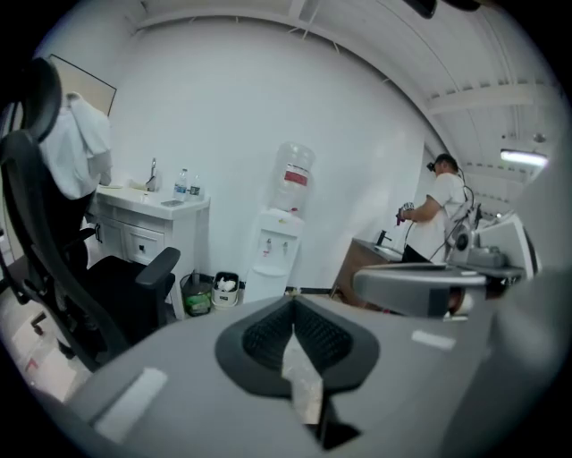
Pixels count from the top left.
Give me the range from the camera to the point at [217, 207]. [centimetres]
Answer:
93.7 centimetres
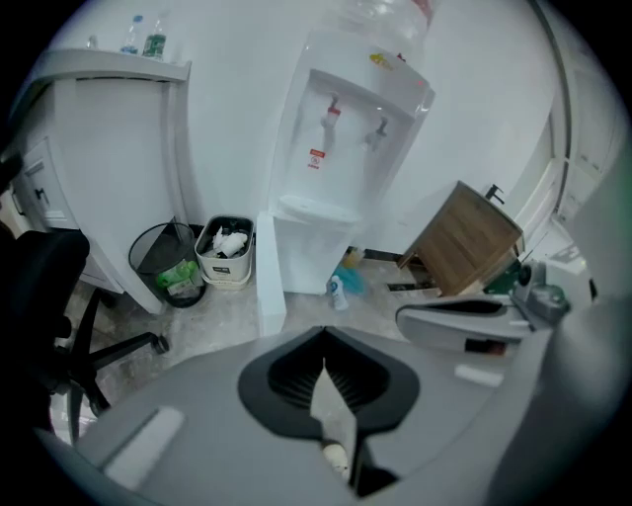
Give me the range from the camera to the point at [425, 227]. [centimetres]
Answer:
86.5 centimetres
